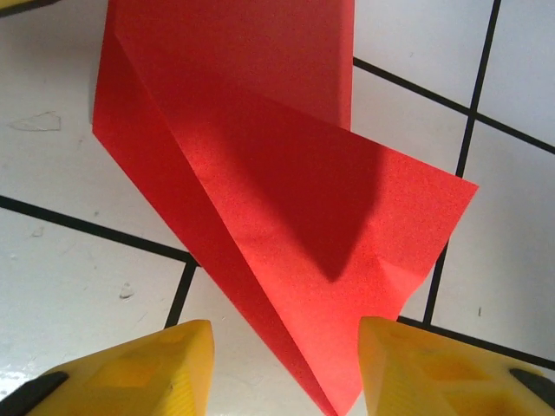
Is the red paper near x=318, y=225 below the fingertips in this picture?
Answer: No.
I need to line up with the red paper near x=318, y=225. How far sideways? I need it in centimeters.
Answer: My estimate is 1.4 centimeters to the right.
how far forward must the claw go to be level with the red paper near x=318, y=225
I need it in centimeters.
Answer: Looks like 4.8 centimeters.
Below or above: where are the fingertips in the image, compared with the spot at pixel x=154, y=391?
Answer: The fingertips appear above the spot at pixel x=154, y=391 in the image.
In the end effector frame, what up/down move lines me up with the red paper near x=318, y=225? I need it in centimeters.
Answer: Shift 0.8 centimeters up to line up.
